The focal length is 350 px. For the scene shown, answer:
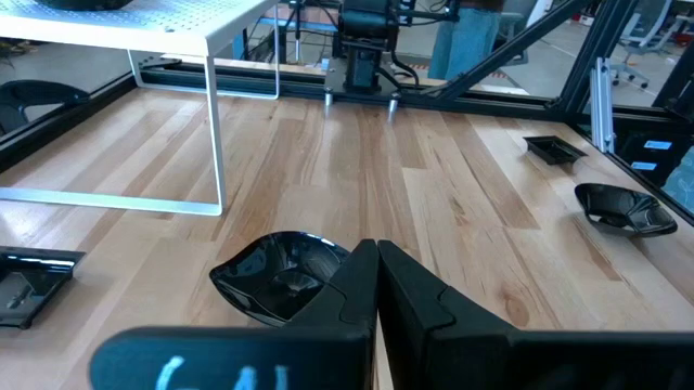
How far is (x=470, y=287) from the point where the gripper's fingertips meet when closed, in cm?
20.0

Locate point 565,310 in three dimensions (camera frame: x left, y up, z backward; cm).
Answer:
(-16.8, -8.8, -27.1)

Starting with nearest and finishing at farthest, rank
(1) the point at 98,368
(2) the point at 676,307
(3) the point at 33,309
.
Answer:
(1) the point at 98,368, (3) the point at 33,309, (2) the point at 676,307

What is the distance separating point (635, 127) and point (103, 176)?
0.796 metres

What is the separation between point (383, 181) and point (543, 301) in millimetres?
198

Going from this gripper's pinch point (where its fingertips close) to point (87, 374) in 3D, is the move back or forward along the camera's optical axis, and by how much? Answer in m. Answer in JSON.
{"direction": "forward", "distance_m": 0.090}

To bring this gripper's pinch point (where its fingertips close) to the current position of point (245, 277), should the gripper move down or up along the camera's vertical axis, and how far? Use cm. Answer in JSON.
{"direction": "down", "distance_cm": 3.7}

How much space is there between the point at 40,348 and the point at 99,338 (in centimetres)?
3.0

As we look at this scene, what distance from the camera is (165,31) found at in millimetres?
241

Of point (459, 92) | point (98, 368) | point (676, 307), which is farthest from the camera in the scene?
point (459, 92)

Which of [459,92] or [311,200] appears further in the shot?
[459,92]

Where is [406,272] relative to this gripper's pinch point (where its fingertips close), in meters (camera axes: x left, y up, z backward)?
(-0.003, 0.002, 0.029)

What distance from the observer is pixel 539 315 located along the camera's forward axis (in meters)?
0.265

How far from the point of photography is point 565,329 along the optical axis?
0.257 m

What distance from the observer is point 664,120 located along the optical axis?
60.6cm

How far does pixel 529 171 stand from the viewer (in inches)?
17.92

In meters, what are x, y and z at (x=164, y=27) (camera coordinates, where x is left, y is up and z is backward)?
(0.133, 0.123, -0.250)

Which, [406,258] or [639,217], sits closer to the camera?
[406,258]

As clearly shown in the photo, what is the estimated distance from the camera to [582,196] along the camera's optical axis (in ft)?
1.237

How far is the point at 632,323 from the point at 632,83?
4.366 m

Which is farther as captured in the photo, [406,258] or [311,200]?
[311,200]

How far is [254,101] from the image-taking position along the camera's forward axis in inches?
21.99

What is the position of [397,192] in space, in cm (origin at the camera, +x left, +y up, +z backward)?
(-5.3, 0.6, -38.6)

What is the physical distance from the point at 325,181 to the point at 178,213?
0.152 meters

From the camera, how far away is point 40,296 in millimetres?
233

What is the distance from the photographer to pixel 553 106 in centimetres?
60.3

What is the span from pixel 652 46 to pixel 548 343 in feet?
16.294
